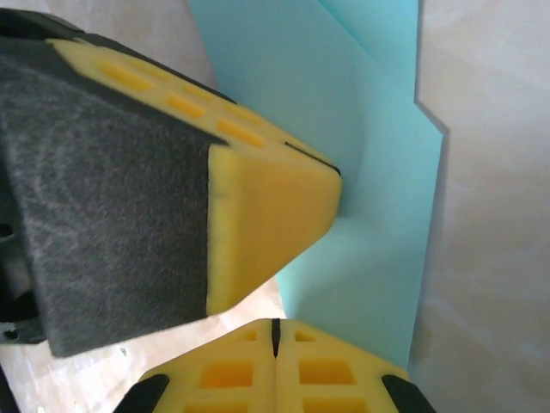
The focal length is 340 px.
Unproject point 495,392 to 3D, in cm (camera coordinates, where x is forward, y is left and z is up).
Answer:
(7.2, -4.8, -3.9)

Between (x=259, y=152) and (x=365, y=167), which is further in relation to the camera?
(x=365, y=167)

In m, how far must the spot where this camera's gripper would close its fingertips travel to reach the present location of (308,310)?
0.012

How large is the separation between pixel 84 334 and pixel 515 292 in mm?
85

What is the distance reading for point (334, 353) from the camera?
72 mm

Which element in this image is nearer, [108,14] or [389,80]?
[389,80]

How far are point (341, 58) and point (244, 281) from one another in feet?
0.199

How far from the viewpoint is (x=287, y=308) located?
0.103 m

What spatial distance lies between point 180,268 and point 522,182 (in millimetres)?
68

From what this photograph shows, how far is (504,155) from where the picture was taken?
0.067 metres

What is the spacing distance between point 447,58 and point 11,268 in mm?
99

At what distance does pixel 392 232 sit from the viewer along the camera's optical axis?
8.2 cm

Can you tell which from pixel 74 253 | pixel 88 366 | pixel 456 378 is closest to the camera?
pixel 74 253

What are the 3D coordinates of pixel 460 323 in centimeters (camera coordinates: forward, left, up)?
(7.5, -4.1, -2.5)

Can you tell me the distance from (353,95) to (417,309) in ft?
0.179

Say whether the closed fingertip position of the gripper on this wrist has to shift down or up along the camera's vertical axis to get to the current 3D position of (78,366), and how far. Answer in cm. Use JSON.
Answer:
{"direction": "down", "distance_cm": 5.8}

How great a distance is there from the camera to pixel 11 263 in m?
0.065

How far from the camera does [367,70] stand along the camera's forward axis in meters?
0.082

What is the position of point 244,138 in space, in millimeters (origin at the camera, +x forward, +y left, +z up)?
(72, 7, 15)

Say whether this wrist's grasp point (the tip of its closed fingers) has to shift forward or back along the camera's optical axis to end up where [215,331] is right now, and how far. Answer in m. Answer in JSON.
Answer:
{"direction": "forward", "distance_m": 0.031}

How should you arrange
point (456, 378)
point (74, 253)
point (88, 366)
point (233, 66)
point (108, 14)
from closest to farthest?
point (74, 253), point (456, 378), point (233, 66), point (108, 14), point (88, 366)

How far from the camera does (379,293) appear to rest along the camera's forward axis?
86mm

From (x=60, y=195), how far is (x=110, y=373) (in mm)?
163

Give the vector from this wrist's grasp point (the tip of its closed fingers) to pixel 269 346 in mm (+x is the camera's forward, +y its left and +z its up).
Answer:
(-19, 2, 5)

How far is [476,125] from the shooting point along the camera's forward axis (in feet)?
0.229

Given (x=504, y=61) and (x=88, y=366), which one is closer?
(x=504, y=61)

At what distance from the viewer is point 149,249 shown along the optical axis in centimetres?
5.8
